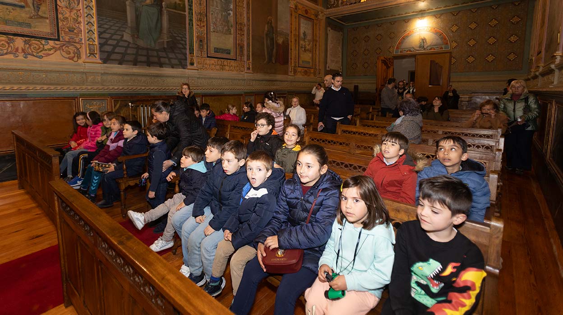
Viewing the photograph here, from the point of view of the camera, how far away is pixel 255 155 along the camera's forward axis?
233cm

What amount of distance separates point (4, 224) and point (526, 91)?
839cm

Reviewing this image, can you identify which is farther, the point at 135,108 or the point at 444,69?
the point at 444,69

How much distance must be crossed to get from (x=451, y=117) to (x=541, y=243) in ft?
17.5

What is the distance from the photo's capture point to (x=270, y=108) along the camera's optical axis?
552 centimetres

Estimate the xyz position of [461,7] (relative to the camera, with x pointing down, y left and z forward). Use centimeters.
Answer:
(-577, -694, 1150)

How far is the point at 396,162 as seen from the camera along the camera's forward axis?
262 cm

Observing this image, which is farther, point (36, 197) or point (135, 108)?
point (135, 108)

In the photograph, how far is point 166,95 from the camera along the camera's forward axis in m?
7.75

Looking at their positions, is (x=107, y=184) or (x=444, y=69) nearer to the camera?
(x=107, y=184)

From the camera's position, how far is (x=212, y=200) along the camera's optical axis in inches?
107

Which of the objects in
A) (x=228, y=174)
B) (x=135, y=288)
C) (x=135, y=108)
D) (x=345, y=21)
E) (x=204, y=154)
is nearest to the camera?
(x=135, y=288)

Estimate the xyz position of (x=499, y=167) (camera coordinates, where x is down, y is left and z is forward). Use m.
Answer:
(0.10, -2.31, 3.17)

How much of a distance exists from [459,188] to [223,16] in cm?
902

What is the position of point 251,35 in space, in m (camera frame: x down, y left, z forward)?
(-4.02, 1.01, 9.88)

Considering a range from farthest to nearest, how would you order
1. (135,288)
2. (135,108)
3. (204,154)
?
(135,108), (204,154), (135,288)

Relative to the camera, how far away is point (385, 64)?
1315 cm

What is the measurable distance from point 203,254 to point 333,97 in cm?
385

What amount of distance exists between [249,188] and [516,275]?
2447 millimetres

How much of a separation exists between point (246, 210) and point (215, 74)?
24.1 ft

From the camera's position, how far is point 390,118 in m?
7.04

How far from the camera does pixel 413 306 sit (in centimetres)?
154

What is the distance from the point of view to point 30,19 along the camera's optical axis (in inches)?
217
